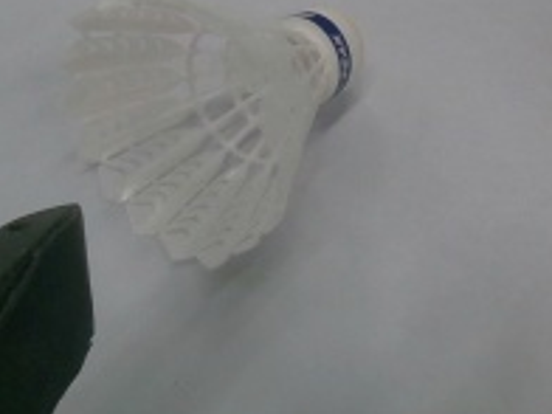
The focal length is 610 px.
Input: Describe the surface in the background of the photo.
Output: a plain, pale grey-white surface
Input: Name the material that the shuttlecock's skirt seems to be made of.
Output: translucent white plastic
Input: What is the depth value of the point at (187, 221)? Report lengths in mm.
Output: 160
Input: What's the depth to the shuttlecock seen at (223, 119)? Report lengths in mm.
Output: 174
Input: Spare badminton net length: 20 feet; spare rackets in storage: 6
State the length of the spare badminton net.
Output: 20 feet
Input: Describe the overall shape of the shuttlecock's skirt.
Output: a flared, open cone
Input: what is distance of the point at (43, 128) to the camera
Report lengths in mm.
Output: 164
